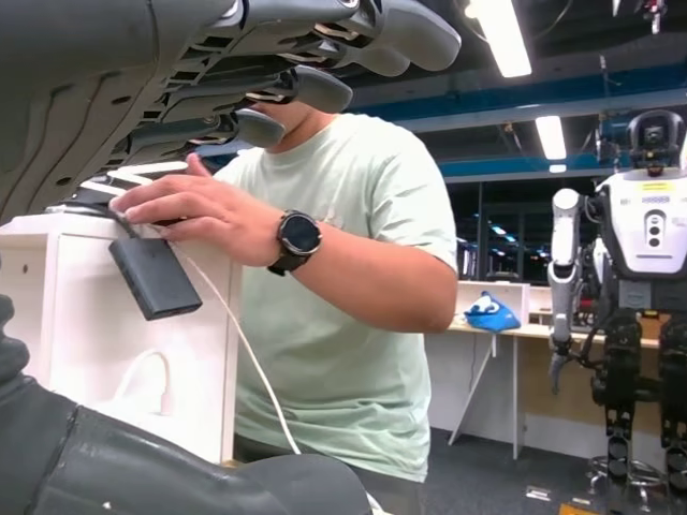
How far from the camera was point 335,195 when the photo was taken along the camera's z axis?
664mm

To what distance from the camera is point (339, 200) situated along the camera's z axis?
66.1 cm

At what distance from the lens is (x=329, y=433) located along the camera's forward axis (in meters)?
0.649

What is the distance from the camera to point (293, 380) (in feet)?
2.248

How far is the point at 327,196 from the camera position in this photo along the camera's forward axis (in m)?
0.673

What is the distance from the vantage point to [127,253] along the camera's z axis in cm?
34.2
